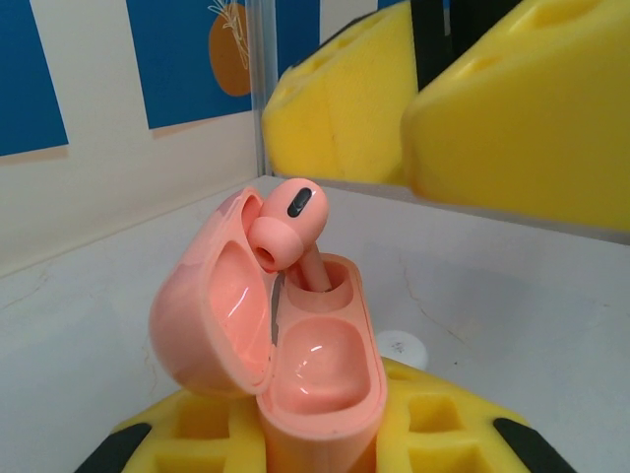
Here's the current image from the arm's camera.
Query: In this image, is point (416,40) over 0.15 m away from the camera?
Result: nope
Query: Point (56,414) — depth, in metres? A rough figure will do.
Result: 0.28 m
Query: In terms of distance to the camera, which is greater: point (189,403) or point (29,399)?
Result: point (29,399)
Query: Estimate the distance from the camera to the charging case @ (317,370). Measure in metres. A rough figure will do.
Result: 0.07 m
Query: How far is point (56,414) away from the charging case @ (317,370), in metres? A rough figure will do.
Result: 0.30 m
Query: Estimate how far point (254,453) lies from point (29,399) in the physical scene. Measure in metres. A rough figure will do.
Result: 0.32 m
Query: Quick one: depth of point (324,360), in metres? A rough figure will do.
Result: 0.07 m
Query: What is the distance between the camera and point (169,42), in metres? A rough figure will do.
Result: 0.60 m
